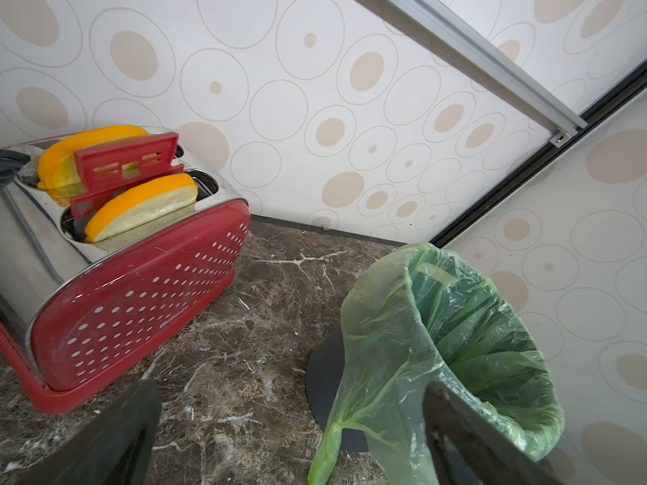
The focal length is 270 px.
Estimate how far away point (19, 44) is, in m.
0.34
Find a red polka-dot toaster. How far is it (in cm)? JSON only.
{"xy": [77, 305], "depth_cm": 19.8}
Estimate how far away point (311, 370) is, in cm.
41.6
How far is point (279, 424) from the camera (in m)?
0.38
